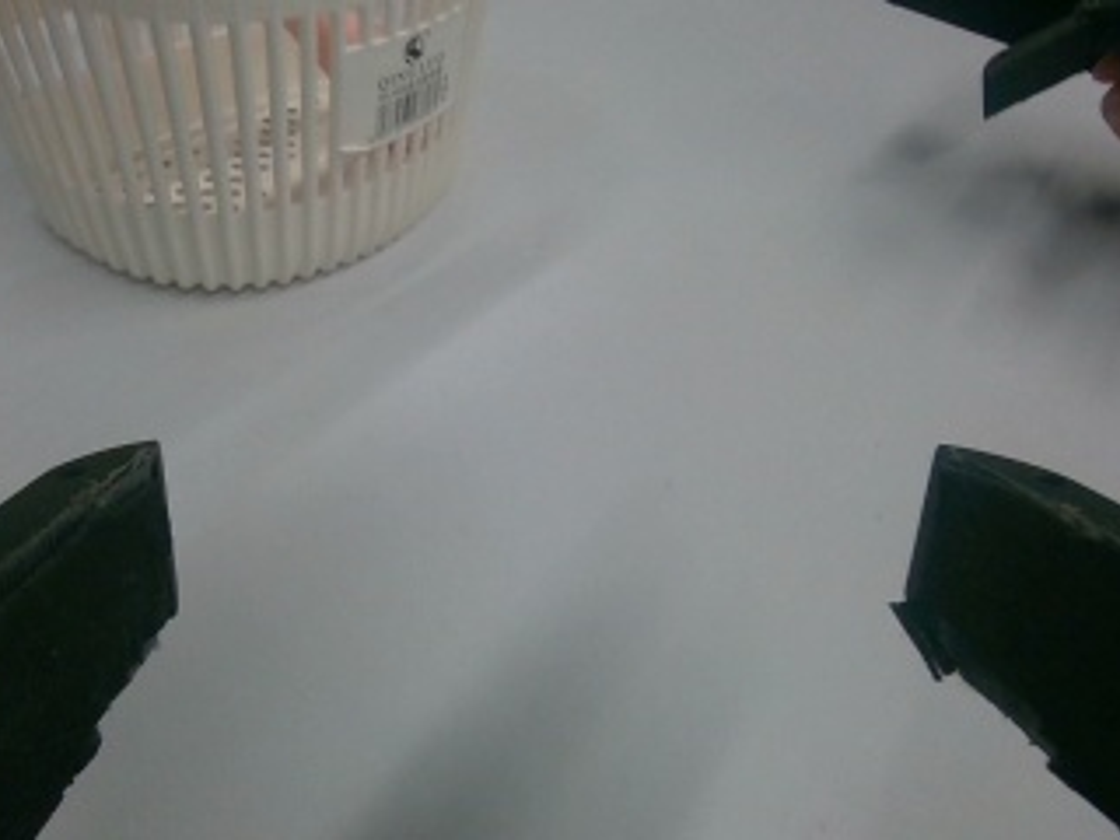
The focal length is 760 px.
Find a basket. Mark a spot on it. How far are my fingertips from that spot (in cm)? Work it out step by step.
Where the fingertips would meet: pixel (537, 470), depth ≈ 11.4 cm
Basket: pixel (239, 141), depth ≈ 19.3 cm
Ahead = object depth - fingertip depth = 19.3 - 11.4 = 7.9 cm
Right of the fingertips ≈ -6.9 cm
Down from the fingertips ≈ -7.9 cm
Distance = √(ahead² + right² + down²) = √(7.9² + (-6.9)² + (-7.9)²) = 13.1 cm
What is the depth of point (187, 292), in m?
0.232
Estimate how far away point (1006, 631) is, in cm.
7.6
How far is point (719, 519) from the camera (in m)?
0.202
